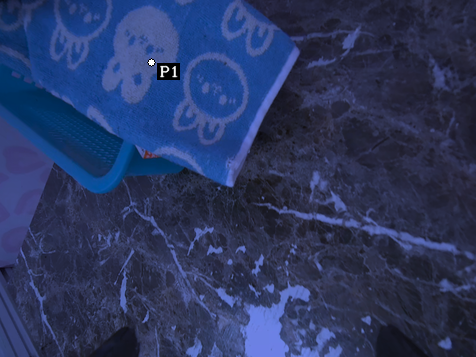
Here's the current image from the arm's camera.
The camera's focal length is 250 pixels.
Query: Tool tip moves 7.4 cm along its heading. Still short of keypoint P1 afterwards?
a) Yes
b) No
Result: a
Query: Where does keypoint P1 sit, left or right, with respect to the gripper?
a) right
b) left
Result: b
